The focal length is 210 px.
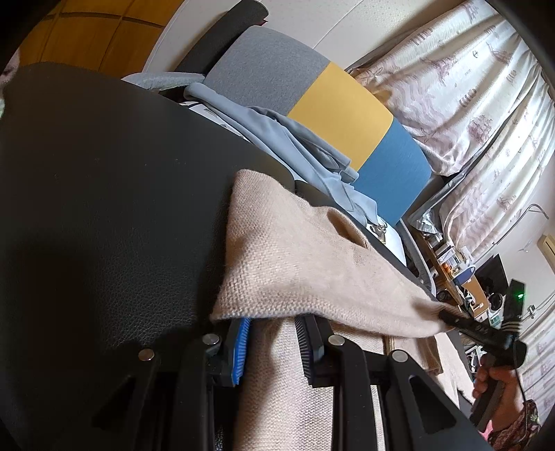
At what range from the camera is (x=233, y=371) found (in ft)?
0.216

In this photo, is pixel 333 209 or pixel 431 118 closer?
pixel 333 209

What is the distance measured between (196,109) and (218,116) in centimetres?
7.2

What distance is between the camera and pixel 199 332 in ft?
0.333

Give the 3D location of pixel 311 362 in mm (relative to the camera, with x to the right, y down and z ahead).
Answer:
(15, 46, 71)

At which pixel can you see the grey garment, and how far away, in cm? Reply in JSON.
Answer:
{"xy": [288, 146], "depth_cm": 60.9}

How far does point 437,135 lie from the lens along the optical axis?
2.568 feet

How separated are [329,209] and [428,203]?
48.85 inches

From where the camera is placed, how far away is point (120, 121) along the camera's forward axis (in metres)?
0.166

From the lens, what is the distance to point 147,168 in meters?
0.152

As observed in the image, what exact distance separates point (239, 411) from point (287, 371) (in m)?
0.033

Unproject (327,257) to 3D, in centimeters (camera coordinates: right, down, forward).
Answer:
(4.8, 1.3, 18.1)

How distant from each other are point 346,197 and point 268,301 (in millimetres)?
672

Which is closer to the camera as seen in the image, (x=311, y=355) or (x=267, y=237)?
(x=311, y=355)

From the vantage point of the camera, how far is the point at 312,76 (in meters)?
0.638

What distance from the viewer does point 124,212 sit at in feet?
0.380

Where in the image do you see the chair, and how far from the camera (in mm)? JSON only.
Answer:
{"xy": [340, 115], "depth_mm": 711}

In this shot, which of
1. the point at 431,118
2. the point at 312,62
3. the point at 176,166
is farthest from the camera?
the point at 431,118

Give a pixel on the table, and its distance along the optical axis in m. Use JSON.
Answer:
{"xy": [104, 208], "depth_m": 0.107}

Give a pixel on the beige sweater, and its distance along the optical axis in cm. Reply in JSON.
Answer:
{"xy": [295, 264], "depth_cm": 14.1}

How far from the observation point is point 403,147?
793 millimetres
